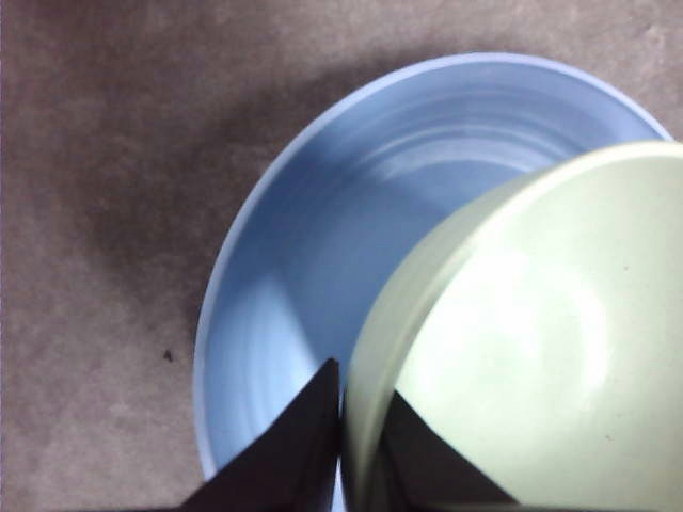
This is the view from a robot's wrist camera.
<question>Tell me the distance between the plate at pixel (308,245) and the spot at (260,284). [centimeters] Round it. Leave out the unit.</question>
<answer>2</answer>
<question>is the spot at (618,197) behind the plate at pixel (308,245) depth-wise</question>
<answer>No.</answer>
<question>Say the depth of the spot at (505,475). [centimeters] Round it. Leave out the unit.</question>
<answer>15</answer>
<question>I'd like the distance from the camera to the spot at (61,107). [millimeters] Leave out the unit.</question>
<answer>147</answer>
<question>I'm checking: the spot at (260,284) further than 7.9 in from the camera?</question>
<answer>No.</answer>
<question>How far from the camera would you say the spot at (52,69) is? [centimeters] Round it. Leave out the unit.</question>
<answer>15</answer>
